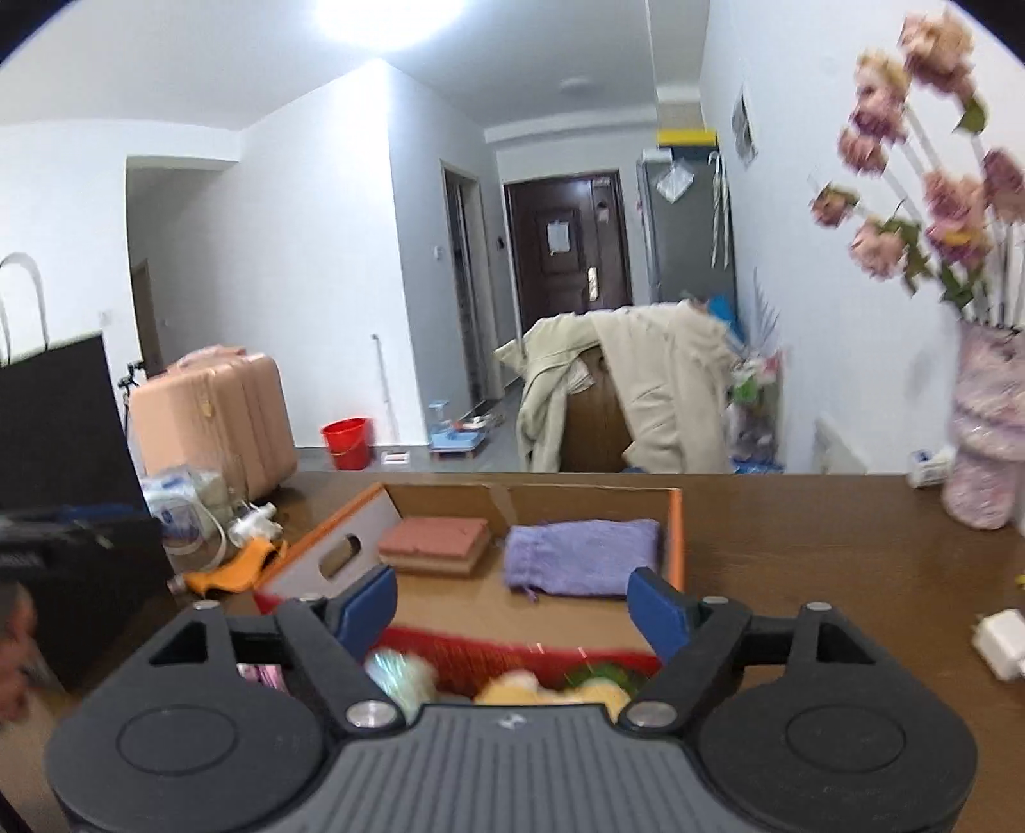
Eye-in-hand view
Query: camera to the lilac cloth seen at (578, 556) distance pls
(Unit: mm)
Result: 415 mm
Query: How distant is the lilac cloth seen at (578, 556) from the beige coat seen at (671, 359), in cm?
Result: 75.5 cm
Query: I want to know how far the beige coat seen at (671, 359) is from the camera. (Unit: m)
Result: 1.031 m
